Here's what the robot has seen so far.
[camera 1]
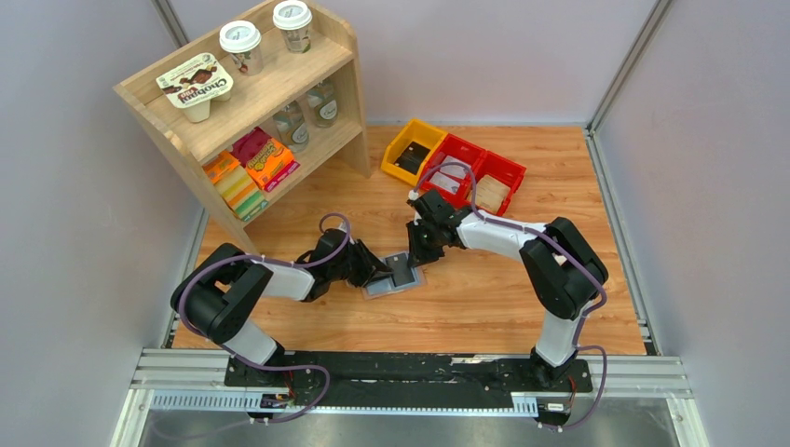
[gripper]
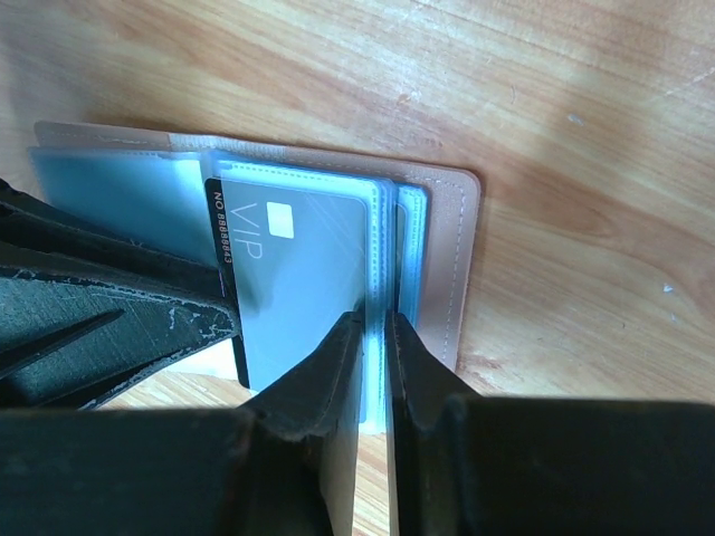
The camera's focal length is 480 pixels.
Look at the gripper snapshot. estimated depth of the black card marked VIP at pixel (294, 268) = 15.1 cm
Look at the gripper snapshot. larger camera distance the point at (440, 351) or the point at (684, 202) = the point at (440, 351)
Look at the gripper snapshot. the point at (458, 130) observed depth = 12.1 cm
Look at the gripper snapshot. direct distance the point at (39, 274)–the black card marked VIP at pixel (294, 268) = 6.9 cm
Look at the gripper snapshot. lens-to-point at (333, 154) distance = 14.0 cm
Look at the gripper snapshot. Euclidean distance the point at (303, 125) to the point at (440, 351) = 8.3 cm
